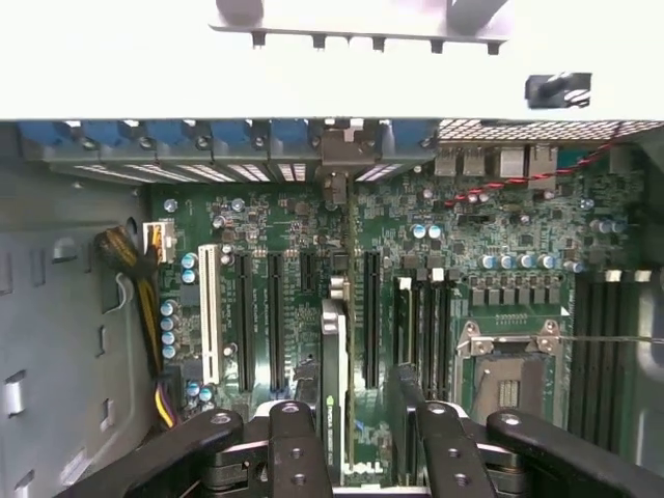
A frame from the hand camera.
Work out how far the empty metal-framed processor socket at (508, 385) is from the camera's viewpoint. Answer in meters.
roughly 0.275 metres
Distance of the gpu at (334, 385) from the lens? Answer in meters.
roughly 0.196 metres
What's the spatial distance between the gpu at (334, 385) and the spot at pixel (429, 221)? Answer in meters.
roughly 0.124 metres
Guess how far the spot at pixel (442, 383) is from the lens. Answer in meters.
roughly 0.271 metres
